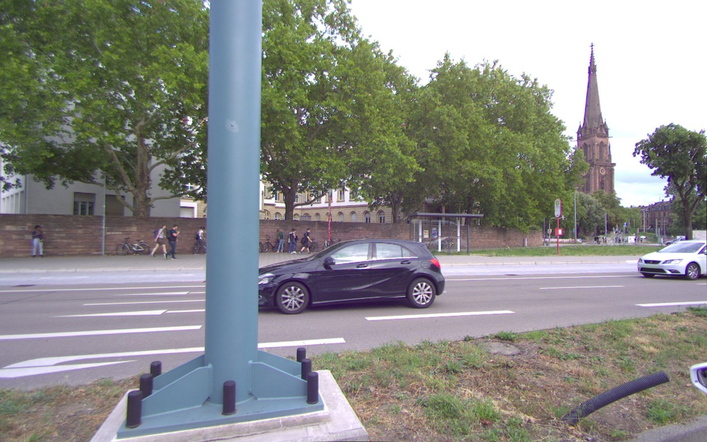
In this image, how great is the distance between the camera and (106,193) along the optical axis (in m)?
29.2

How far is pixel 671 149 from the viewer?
3234cm

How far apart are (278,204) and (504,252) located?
161 feet

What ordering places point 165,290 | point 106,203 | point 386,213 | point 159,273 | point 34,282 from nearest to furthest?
point 165,290 < point 34,282 < point 159,273 < point 106,203 < point 386,213

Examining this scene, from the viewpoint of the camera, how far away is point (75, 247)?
20.2 metres

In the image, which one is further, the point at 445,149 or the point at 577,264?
the point at 445,149

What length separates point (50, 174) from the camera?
2291 cm

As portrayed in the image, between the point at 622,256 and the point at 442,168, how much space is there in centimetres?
1417

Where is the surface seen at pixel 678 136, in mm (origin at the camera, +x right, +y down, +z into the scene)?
(27713, -7195, 31205)

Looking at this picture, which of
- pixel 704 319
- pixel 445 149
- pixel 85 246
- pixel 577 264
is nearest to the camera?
pixel 704 319

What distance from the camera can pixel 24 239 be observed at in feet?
63.0

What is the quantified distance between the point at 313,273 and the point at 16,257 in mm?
18300

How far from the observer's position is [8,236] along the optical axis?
18965 mm

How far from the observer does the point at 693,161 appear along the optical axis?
105 ft

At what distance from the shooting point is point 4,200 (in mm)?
31850

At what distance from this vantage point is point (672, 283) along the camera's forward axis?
1129 cm

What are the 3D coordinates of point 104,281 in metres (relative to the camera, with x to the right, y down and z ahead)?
(-8.58, 1.88, 12.33)

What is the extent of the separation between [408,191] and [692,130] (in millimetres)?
24318

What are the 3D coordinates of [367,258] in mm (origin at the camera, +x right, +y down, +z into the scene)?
(230, 682, 7343)

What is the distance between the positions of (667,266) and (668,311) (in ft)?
34.6

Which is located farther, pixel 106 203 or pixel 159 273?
pixel 106 203

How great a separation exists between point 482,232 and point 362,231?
17.6 meters

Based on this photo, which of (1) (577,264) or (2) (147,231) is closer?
(1) (577,264)
